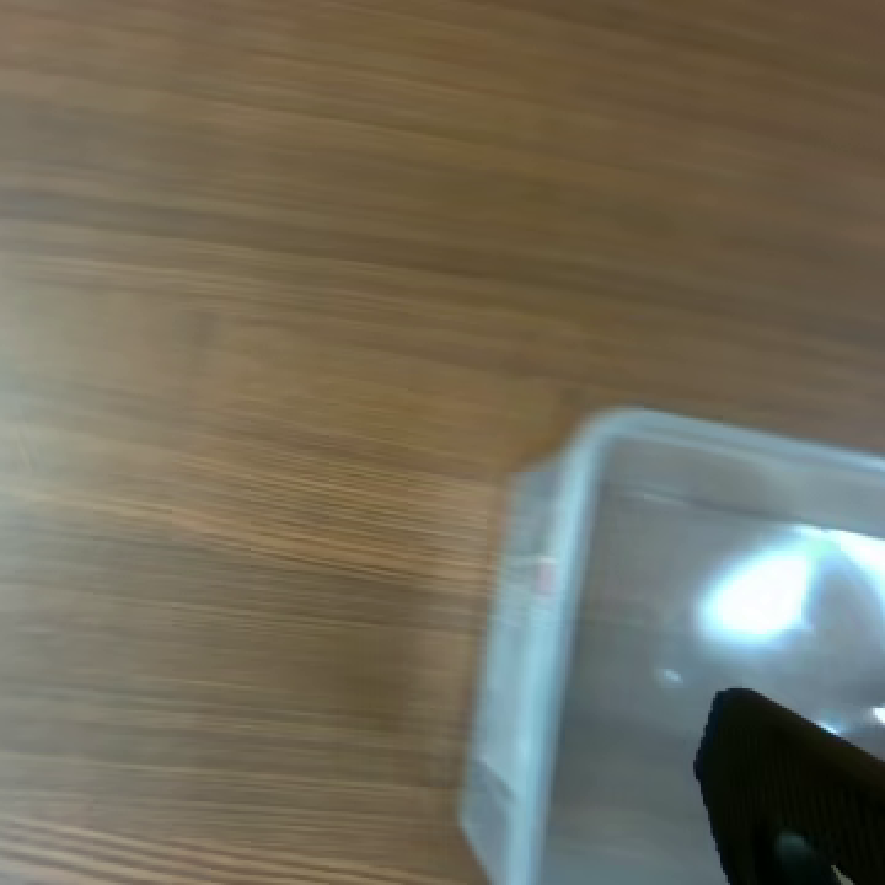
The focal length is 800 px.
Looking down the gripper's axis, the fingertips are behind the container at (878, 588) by 24 centimeters.
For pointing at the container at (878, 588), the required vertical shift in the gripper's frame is down.
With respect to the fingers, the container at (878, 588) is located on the right.
